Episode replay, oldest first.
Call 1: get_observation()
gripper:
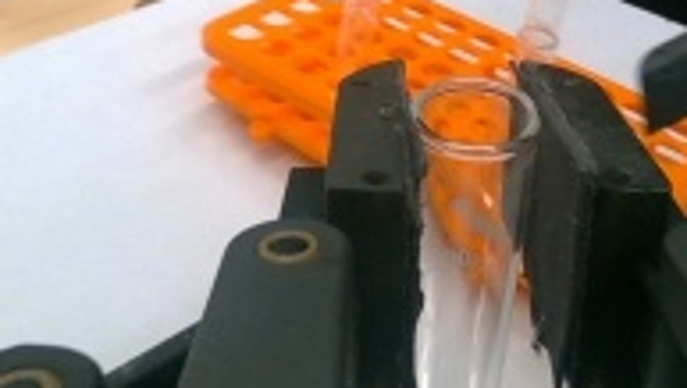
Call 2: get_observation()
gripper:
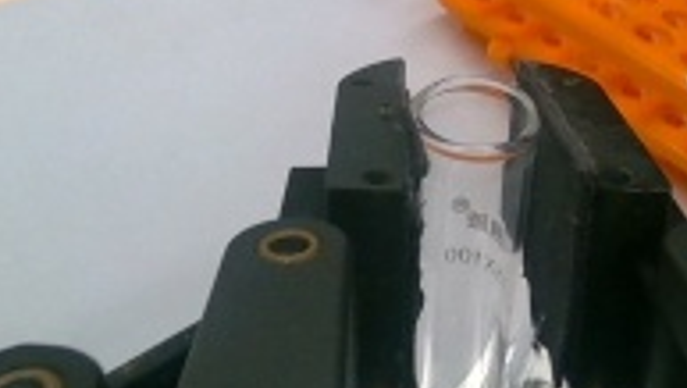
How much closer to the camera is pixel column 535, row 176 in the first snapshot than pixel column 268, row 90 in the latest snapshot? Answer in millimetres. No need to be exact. 238 mm
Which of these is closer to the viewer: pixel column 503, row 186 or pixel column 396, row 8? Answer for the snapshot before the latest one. pixel column 503, row 186
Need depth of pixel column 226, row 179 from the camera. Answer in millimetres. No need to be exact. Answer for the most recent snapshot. 295 mm
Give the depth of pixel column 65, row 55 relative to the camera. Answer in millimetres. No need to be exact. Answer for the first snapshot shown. 453 mm
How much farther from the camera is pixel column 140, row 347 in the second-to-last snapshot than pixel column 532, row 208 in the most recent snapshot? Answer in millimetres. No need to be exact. 210 mm
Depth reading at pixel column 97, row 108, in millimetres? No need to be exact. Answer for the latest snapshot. 317 mm
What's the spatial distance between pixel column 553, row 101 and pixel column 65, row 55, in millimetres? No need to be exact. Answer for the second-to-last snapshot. 411 mm
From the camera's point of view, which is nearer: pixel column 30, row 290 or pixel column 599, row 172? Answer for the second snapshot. pixel column 599, row 172
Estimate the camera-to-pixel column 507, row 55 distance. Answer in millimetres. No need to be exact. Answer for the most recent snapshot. 343 mm
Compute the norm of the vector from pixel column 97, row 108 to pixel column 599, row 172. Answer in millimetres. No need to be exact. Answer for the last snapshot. 271 mm
